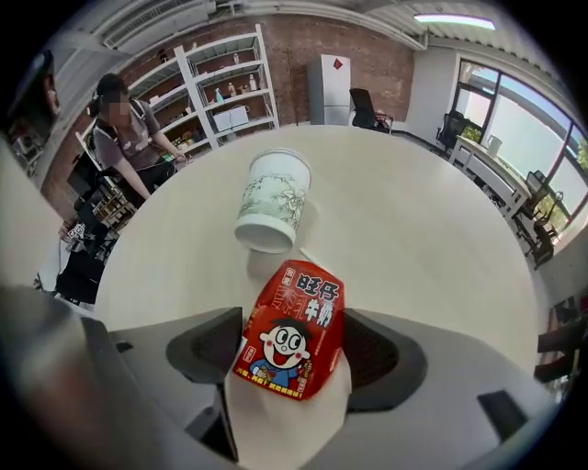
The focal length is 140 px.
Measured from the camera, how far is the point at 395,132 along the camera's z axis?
9.453 ft

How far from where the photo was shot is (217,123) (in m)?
1.59

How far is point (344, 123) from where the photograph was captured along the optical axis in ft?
6.97

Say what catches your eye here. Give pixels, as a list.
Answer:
- red cartoon-printed milk carton [296, 317]
- tipped white paper cup [274, 213]

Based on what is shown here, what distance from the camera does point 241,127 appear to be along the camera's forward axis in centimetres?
173.6

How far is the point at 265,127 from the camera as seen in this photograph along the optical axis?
235.0cm
